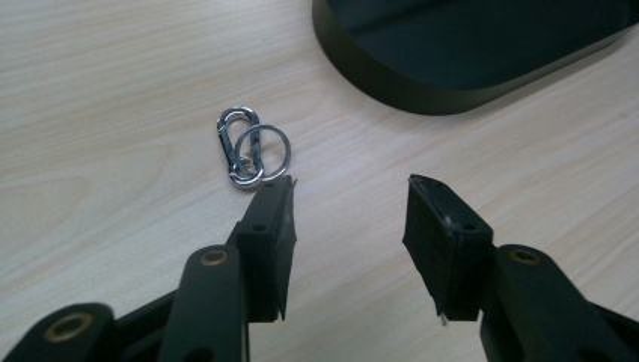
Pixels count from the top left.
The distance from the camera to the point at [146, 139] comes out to 174 millimeters.
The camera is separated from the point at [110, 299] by 146 millimeters.
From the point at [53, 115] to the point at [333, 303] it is 175 millimeters.
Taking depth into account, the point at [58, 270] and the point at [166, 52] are 130 millimeters apart.
